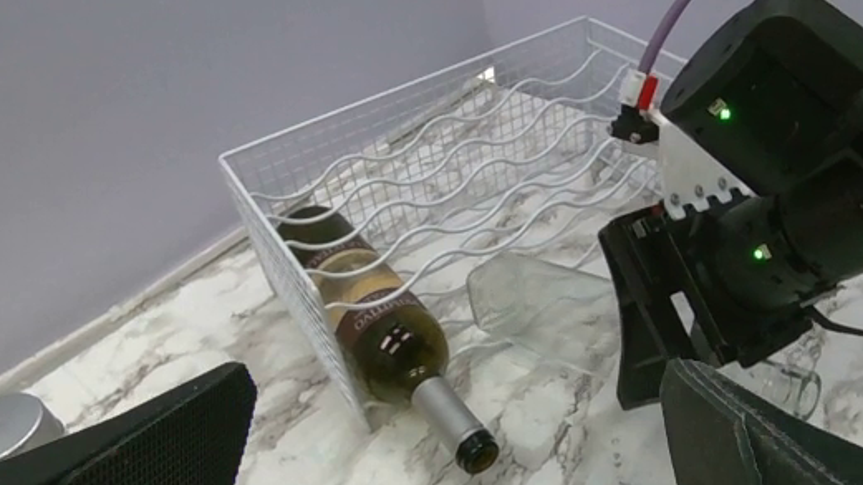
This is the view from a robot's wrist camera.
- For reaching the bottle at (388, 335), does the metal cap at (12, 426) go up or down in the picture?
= up
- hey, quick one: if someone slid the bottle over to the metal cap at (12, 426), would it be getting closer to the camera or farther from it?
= closer
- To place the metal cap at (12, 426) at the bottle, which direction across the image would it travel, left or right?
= right
